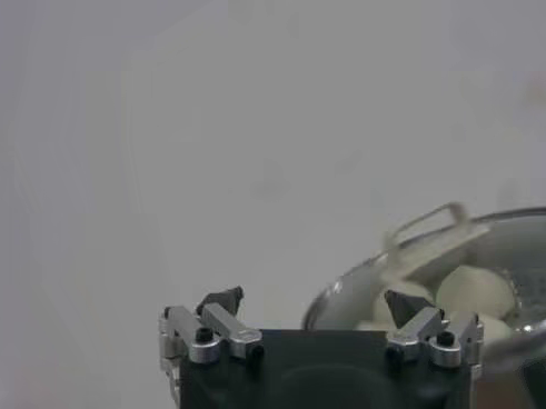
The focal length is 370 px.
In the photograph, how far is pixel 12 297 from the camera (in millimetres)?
623

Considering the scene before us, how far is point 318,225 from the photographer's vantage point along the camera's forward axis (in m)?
0.659

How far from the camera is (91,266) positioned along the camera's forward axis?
0.632 meters

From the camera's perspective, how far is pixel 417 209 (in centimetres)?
66.9

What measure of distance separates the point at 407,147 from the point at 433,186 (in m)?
0.089

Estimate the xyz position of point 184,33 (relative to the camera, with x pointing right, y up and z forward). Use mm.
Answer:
(-152, 294, 643)

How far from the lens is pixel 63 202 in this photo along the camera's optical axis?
0.626 meters

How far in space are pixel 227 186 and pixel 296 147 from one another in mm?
140

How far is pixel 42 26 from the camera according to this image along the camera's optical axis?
63.1 centimetres

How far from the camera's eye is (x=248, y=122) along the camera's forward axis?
2.122 ft

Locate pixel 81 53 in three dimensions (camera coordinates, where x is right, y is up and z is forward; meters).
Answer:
(-0.318, 0.251, 0.633)

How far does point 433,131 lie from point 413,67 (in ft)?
0.409

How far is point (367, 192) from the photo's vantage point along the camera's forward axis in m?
0.663

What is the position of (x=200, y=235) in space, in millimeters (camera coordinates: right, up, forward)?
(-124, -53, 645)

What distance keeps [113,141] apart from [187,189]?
143 mm

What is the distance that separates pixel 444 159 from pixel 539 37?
1.010 ft

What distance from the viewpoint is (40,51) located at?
2.063 feet

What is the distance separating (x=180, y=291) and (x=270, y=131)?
12.58 inches
